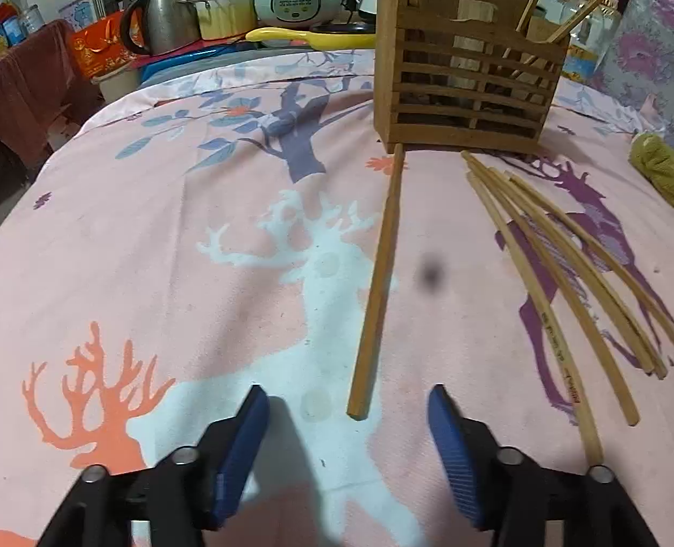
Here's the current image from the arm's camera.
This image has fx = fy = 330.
camera-nearest of the holder near (472,72) and the single chopstick near (377,287) = The single chopstick
point (514,209) depth estimate = 19.7 cm
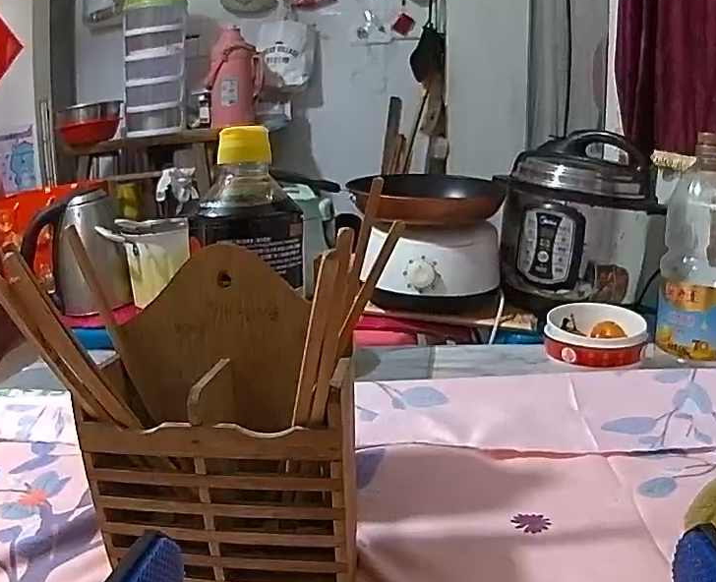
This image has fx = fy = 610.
camera-nearest of the pressure cooker near (576,226) and the oil bottle near (704,265) = The oil bottle
the small bowl near (596,334) depth estimate = 67.0 cm
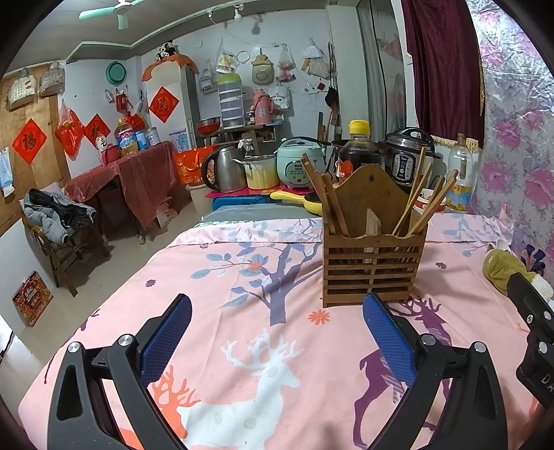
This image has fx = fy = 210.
camera-nearest of point (345,120) and the wooden holder near (374,263) = The wooden holder near (374,263)
point (264,370) depth estimate = 21.3 cm
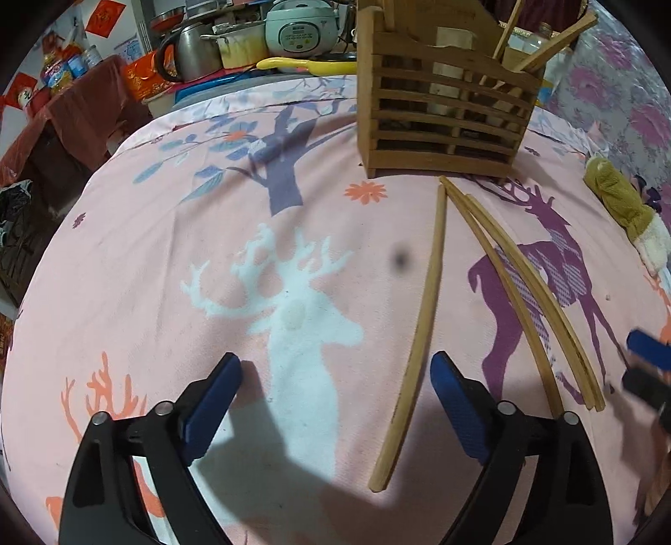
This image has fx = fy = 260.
camera-nearest of the slatted wooden utensil holder near (448,105) and point (175,205) = The slatted wooden utensil holder near (448,105)
point (227,142) depth estimate = 22.9 cm
